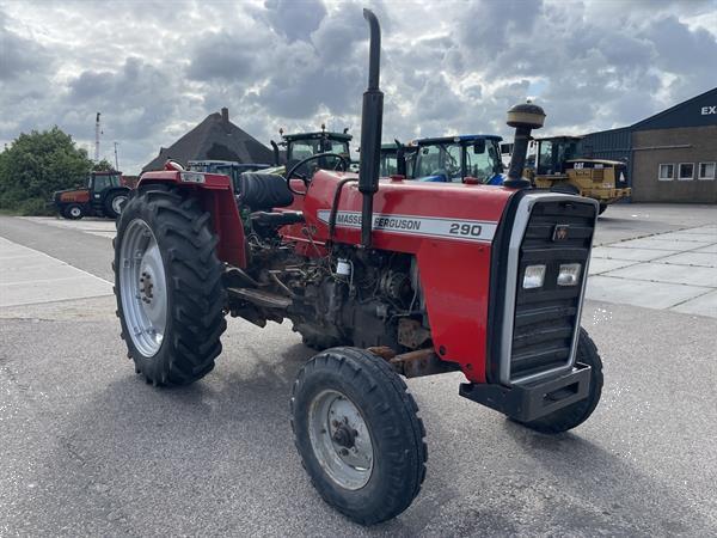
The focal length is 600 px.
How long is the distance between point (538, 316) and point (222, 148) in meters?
34.3

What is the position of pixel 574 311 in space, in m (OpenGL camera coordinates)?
(1.07, -0.21, -2.98)

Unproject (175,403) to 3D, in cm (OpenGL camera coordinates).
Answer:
(-118, -86, -387)

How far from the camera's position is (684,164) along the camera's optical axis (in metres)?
28.1

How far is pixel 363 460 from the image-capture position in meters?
2.70

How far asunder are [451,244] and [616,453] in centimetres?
155

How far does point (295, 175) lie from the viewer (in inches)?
178

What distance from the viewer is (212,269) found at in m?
3.78

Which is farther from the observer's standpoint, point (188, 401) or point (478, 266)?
point (188, 401)

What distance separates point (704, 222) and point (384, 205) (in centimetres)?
1787

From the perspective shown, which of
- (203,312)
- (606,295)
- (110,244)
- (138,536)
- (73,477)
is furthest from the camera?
(110,244)

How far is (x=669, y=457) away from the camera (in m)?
3.20

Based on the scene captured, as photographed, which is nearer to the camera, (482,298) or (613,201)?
(482,298)

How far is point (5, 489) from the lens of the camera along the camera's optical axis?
9.21 ft

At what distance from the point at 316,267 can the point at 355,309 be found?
514mm

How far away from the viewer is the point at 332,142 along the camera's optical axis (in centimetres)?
1385

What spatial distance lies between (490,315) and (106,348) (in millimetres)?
3685

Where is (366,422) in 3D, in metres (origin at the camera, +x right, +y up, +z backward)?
(0.03, -0.64, -2.52)

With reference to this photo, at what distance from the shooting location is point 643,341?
214 inches

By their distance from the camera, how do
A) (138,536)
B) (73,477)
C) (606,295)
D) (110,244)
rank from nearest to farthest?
(138,536) < (73,477) < (606,295) < (110,244)

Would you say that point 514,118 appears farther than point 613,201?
No

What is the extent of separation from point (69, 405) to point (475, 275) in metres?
2.73

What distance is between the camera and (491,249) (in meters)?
2.56
